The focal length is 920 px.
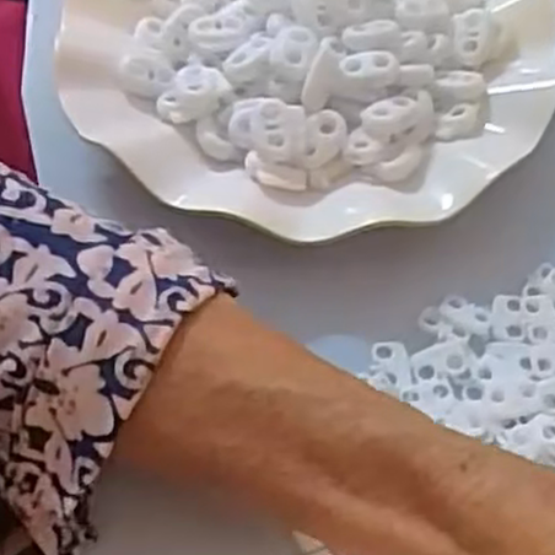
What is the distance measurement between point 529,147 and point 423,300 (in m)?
0.068

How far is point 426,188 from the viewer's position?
32.5 centimetres

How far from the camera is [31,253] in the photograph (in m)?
0.257

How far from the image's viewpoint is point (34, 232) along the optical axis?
0.260 m

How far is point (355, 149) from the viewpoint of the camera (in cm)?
32.7

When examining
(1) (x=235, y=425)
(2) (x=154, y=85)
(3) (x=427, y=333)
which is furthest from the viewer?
(2) (x=154, y=85)

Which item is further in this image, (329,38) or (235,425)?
(329,38)

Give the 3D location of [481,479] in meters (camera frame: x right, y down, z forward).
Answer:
(0.046, 0.046, 0.204)

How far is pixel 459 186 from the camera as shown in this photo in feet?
1.054

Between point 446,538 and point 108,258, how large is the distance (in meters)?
0.117

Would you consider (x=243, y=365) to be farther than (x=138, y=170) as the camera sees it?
No

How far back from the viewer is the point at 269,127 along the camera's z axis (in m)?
0.320

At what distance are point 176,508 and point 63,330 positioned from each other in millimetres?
68

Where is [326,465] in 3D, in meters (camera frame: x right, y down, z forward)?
(0.012, 0.046, 0.222)

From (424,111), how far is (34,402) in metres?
0.177

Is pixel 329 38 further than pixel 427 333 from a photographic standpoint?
Yes

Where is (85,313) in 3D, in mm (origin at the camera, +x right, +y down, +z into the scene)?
(-50, 10, 245)

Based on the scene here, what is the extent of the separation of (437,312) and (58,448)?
133 millimetres

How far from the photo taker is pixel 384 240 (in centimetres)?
30.8

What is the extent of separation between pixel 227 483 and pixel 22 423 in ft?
0.197

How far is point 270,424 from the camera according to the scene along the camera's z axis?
23.0 cm

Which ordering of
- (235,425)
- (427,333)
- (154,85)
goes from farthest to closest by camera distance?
(154,85) > (427,333) > (235,425)

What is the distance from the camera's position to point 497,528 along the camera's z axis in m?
0.197
